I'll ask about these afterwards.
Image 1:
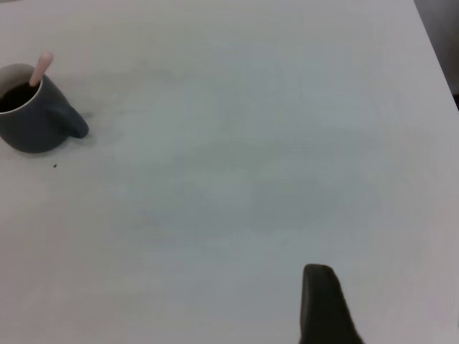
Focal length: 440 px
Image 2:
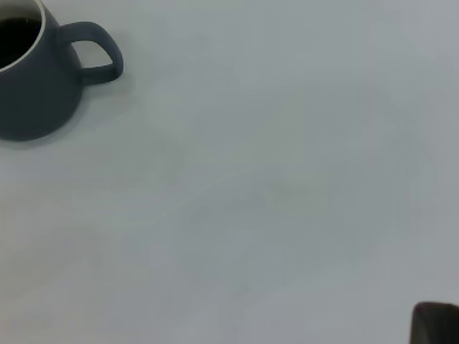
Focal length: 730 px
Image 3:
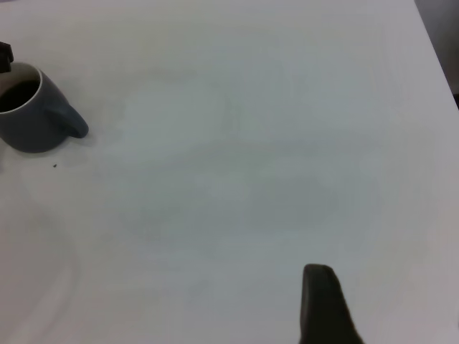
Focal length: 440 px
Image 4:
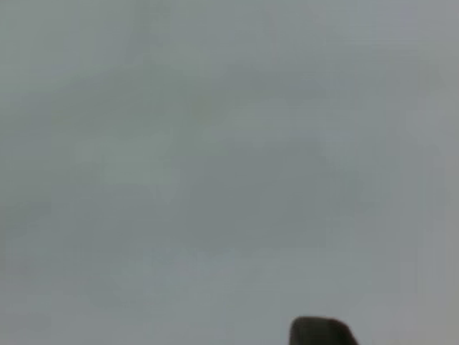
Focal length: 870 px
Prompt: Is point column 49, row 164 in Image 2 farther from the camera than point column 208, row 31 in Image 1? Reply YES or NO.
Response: NO

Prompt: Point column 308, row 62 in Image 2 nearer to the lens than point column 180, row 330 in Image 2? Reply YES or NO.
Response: NO

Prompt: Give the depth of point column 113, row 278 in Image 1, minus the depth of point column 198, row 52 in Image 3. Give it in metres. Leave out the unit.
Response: -0.159

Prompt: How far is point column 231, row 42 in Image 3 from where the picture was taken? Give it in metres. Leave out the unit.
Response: 0.649

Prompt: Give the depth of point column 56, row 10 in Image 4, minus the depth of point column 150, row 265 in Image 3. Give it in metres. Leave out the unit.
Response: 0.090

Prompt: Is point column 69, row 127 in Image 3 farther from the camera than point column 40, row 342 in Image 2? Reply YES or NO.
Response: YES

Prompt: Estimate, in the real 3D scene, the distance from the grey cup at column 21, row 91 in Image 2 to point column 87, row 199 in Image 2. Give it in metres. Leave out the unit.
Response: 0.090

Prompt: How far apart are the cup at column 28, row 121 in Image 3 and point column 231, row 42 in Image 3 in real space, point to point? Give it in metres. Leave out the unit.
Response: 0.304

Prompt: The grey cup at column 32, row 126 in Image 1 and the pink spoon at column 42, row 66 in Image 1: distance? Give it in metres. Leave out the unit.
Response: 0.073

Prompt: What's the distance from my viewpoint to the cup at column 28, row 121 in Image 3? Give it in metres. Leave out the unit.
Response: 0.521

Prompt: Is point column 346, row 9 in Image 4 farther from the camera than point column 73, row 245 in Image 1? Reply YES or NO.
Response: YES

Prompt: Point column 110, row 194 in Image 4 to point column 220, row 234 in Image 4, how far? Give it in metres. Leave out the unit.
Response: 0.070

